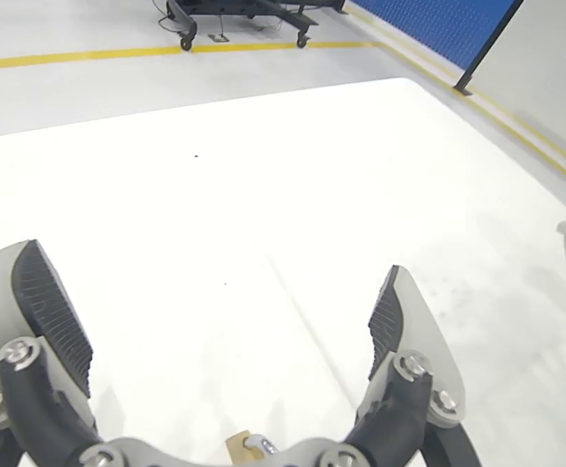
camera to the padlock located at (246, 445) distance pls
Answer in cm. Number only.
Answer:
18.5
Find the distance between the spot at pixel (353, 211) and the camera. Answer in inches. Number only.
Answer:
16.2
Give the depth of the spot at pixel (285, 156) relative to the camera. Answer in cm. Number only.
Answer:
43.1
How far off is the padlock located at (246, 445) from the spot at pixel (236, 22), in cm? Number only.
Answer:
287.6
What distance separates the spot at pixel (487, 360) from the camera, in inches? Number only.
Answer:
13.7
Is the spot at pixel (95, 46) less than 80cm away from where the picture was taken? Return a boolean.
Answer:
False
